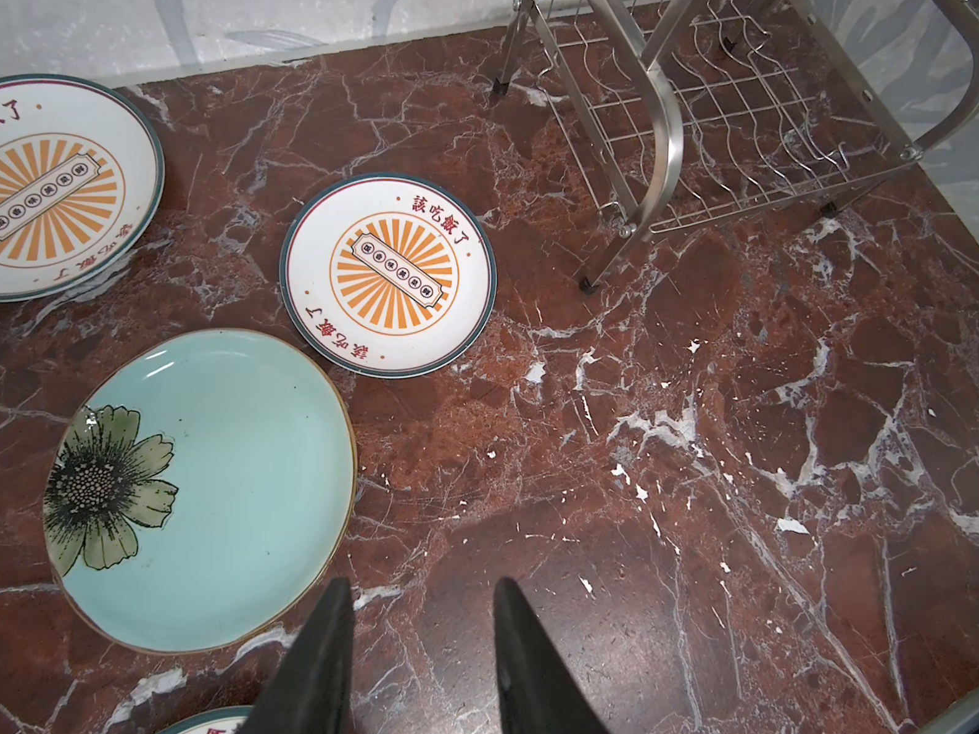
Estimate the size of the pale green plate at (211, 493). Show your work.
Physical size: about 19.5 cm
Edges: (111, 377), (289, 608)
Apparent size = sqrt((289 - 111)^2 + (608 - 377)^2) = 292 px
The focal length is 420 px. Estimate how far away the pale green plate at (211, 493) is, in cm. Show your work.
Depth = focal length * physical size / apparent size = 420 * 19.5 / 292 = 28.0 cm
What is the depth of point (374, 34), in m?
0.47
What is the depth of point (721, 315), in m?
0.40
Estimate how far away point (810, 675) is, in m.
0.31
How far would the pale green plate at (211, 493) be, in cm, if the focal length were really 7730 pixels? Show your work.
Depth = focal length * physical size / apparent size = 7730 * 19.5 / 292 = 516.2 cm
